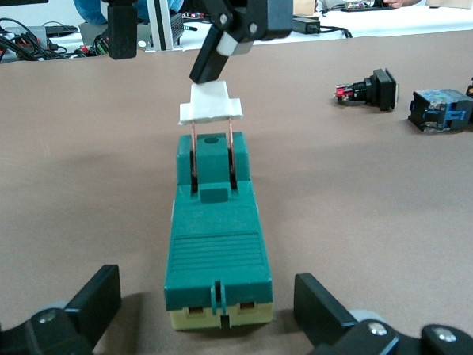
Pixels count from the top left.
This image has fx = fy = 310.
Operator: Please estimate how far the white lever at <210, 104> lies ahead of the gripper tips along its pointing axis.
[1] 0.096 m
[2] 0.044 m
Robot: [2]
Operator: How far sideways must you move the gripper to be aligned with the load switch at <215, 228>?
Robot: 0.004 m to the right.
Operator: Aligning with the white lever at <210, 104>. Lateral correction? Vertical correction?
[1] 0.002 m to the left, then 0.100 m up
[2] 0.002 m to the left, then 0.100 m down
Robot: [1]
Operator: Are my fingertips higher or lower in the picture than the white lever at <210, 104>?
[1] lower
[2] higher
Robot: [1]
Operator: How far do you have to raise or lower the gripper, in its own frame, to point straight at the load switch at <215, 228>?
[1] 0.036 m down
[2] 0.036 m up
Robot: [2]
